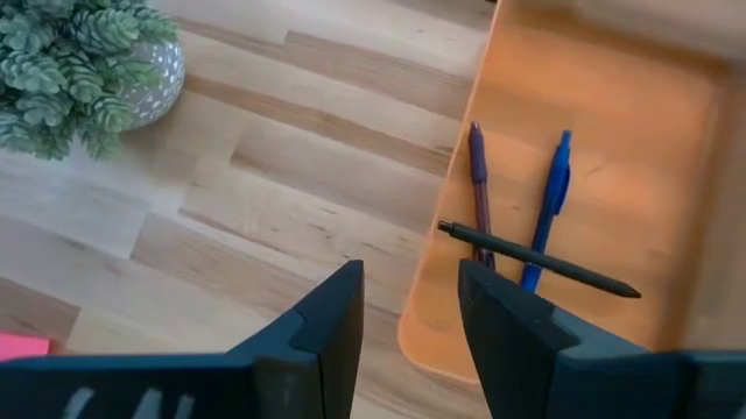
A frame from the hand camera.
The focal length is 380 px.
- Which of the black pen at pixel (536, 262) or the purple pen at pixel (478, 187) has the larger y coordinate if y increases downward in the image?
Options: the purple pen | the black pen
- the black pen
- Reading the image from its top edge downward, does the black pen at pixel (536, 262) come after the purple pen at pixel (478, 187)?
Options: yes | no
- yes
